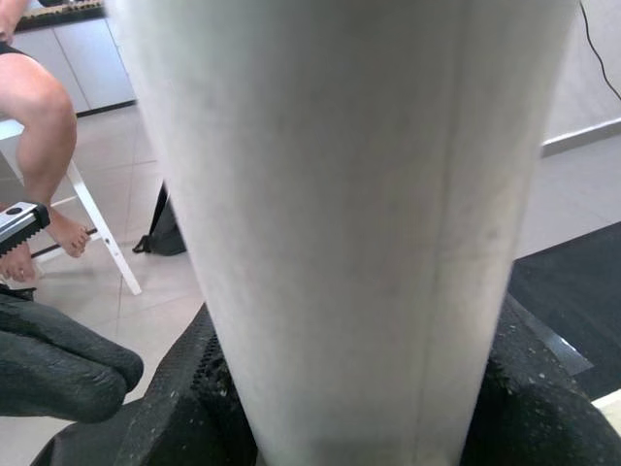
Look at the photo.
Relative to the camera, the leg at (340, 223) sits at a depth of 4.4 cm.
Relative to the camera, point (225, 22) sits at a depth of 3.6 cm.
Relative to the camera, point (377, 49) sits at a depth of 3.6 cm.
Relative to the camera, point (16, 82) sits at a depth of 82.7 cm.
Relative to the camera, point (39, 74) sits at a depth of 85.3 cm.
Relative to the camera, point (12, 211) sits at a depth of 17.6 cm.
